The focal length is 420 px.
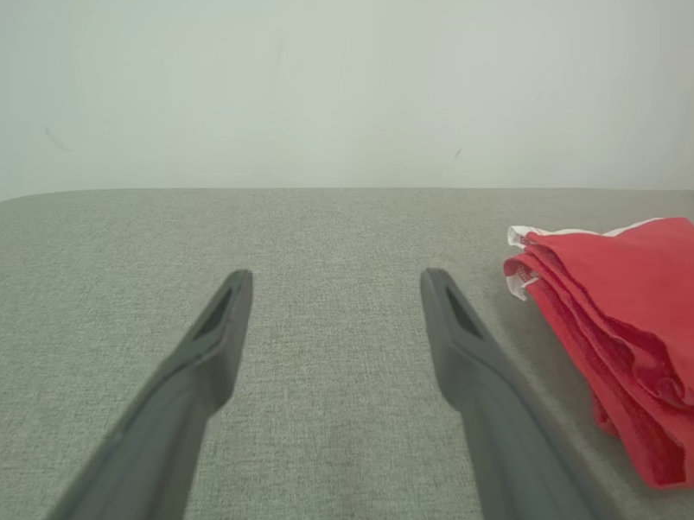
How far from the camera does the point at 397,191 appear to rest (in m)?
0.488

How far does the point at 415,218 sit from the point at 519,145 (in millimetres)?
369

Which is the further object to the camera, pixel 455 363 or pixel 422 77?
pixel 422 77

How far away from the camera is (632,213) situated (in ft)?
1.487

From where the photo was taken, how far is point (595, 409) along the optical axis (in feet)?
0.713

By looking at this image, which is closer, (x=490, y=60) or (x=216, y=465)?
(x=216, y=465)

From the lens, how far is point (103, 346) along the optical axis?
0.240m

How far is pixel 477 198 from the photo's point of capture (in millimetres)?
478

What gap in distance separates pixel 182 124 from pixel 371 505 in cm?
56.6

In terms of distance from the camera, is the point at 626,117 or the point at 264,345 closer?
the point at 264,345

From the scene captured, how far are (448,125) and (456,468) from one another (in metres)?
0.552

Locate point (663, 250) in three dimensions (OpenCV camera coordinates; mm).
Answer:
(214, -7, 282)

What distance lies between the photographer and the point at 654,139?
694 millimetres

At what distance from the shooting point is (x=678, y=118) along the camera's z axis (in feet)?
2.235

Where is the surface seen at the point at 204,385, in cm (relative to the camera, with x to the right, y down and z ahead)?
(-2.7, 2.4, 7.7)

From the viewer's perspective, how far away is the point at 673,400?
0.196 metres

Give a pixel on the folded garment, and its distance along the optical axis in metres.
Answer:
[668, 347], 0.196 metres

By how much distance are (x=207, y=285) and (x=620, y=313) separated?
25.7 cm
